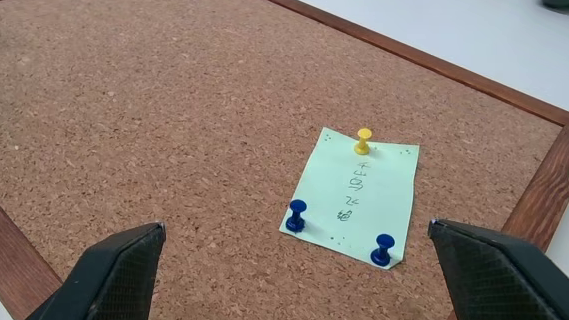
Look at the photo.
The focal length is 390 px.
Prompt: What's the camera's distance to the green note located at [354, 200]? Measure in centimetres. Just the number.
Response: 19.1

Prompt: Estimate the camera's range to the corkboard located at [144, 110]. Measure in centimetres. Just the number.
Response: 23.1

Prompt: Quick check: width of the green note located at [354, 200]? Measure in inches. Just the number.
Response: 2.2

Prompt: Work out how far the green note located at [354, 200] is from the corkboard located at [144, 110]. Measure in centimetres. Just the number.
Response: 13.2

